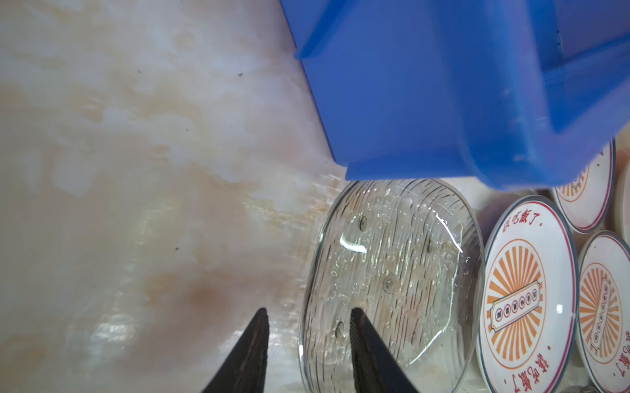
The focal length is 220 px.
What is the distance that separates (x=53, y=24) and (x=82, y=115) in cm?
3.4

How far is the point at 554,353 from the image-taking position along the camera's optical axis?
9.13 inches

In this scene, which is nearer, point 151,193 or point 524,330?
point 151,193

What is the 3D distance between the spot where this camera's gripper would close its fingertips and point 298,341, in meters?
0.05

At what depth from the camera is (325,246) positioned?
0.14 meters

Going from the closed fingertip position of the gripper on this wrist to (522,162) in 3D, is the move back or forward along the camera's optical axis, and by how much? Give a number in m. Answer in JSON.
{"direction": "back", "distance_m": 0.046}

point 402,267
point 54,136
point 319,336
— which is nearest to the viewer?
point 54,136

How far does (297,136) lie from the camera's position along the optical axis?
0.13 meters

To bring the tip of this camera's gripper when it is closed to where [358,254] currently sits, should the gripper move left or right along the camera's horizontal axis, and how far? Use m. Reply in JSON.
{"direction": "right", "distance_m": 0.033}

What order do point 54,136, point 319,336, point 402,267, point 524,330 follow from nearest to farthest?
point 54,136 < point 319,336 < point 402,267 < point 524,330

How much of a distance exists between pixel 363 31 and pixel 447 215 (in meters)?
0.16

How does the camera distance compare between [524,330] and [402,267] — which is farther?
[524,330]

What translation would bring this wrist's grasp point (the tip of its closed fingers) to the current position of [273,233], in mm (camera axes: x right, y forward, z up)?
(-20, 29, 29)

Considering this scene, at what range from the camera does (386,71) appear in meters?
0.07

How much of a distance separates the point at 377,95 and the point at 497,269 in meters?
0.22

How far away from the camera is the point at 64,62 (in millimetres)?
89

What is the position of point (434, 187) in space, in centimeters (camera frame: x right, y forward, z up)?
(9.9, 17.6, 0.3)

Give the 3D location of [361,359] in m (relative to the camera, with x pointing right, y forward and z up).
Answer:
(0.018, 0.077, -0.055)

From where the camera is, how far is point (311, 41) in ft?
0.34

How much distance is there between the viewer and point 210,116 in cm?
11.1

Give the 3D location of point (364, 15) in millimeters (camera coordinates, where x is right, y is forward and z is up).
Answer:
(18, 74, 56)

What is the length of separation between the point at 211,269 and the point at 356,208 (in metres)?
0.09

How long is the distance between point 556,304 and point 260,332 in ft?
1.11

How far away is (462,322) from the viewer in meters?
0.19

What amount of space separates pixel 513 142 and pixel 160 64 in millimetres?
134

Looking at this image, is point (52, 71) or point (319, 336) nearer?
point (52, 71)

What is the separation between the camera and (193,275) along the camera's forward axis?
10.7 centimetres
